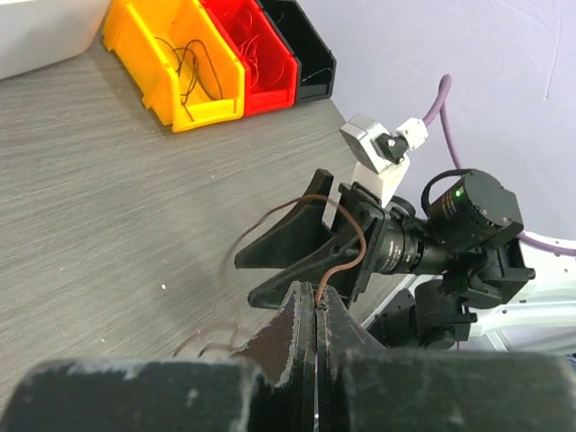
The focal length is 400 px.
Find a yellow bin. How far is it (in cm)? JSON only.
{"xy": [186, 70], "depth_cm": 56.6}
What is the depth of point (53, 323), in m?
0.346
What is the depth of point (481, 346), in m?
0.778
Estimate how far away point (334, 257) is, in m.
0.306
